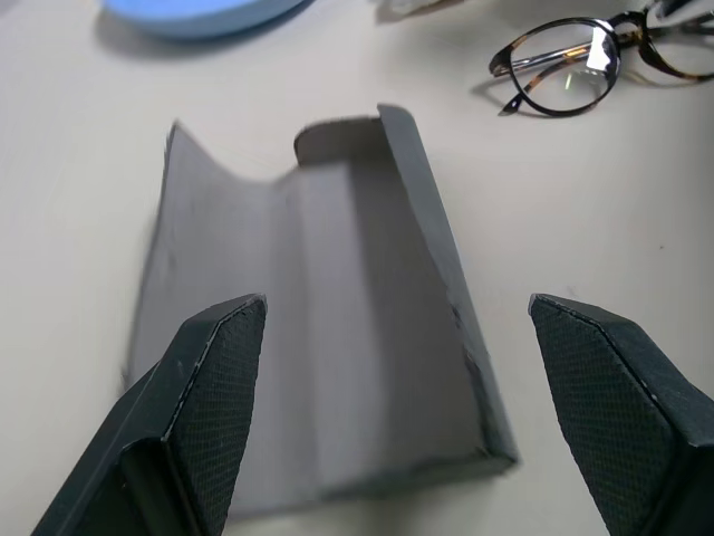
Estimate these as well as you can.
**Work out how far the point at (601, 64) is from the camera's viewpoint.
[A] 151 millimeters [B] 218 millimeters**
B

**how far away is the point at (379, 66) from the point at (349, 404)
[A] 351 millimeters [B] 194 millimeters [C] 1157 millimeters [D] 637 millimeters**
B

**What's the z-distance of the point at (349, 404) from the camera?
[A] 16 millimeters [B] 71 millimeters [C] 34 millimeters [D] 150 millimeters**
D

**What is the distance between the camera and the point at (250, 259)?
[A] 121 millimeters [B] 192 millimeters**
B

**what is distance of the point at (290, 20) to the camera
[A] 300 millimeters [B] 194 millimeters**
A

**What's the straight distance from the point at (601, 64) over to the point at (648, 84)?**
25 millimeters.

**How far off is the point at (379, 66) from whoever took this picture?
[A] 108 millimeters [B] 253 millimeters [C] 165 millimeters [D] 388 millimeters**
B

